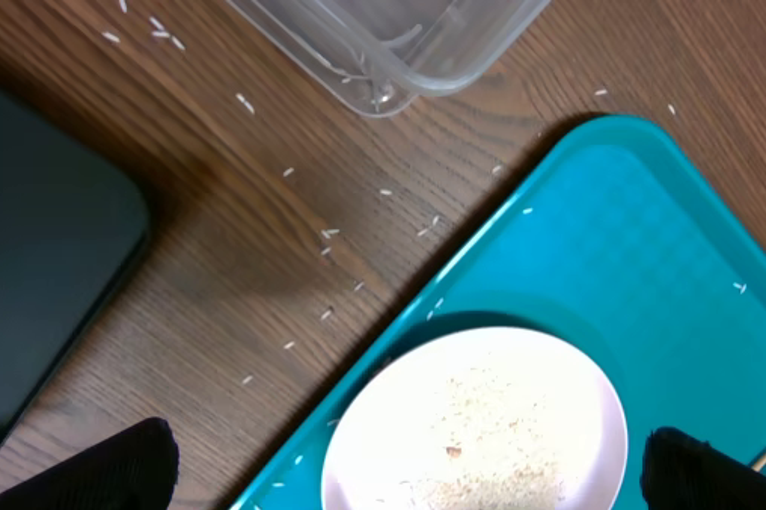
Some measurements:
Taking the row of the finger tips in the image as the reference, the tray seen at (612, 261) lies above it.
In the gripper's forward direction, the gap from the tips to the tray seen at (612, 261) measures 19.6 centimeters.
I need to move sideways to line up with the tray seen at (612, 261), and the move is 12.1 centimeters right.
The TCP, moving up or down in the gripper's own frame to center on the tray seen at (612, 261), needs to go 5.1 centimeters down.
